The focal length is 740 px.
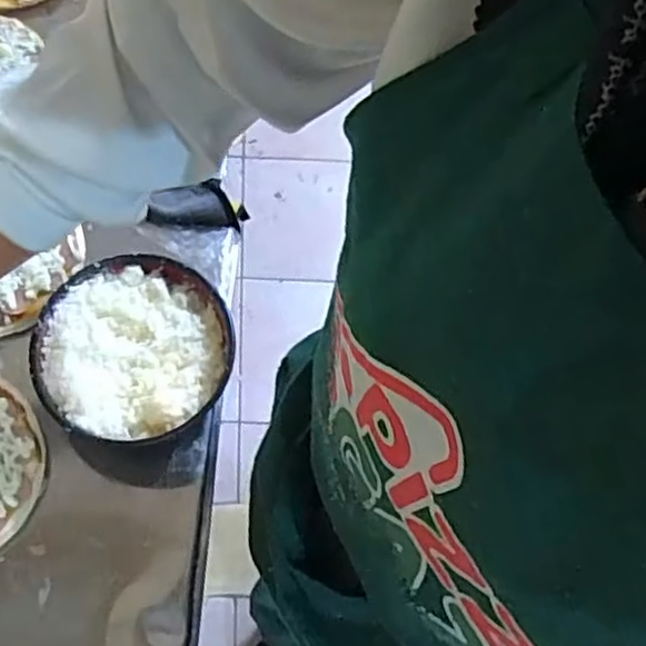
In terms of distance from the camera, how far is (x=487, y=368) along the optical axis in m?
0.207

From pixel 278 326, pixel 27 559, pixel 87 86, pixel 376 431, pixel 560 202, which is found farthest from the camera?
pixel 278 326

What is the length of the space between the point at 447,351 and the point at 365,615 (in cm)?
25.4

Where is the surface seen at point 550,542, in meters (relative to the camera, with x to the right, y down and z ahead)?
(0.058, 0.057, 0.204)

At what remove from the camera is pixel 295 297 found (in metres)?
1.550

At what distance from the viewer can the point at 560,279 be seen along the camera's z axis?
183 mm

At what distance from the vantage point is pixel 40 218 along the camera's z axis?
0.380 m

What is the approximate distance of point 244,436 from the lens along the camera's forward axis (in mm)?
1401

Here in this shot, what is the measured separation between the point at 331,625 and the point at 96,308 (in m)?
0.270

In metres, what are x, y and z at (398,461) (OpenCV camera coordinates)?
(0.025, 0.048, 0.265)

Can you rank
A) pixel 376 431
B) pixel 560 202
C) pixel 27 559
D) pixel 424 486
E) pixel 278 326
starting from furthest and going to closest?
pixel 278 326 > pixel 27 559 > pixel 376 431 > pixel 424 486 > pixel 560 202

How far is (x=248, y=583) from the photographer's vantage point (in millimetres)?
1290

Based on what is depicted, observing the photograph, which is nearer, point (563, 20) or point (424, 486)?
point (563, 20)

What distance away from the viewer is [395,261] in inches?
9.73

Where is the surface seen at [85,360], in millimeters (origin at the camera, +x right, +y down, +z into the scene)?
(-173, 27, 520)

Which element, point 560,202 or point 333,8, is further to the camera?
point 333,8

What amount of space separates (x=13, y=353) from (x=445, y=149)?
0.457m

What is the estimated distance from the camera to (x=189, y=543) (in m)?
0.525

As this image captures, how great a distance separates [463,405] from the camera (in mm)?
218

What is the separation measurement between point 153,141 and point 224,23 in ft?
0.339

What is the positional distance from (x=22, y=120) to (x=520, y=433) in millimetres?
279

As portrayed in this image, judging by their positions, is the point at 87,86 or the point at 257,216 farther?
the point at 257,216

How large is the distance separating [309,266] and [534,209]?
1402mm
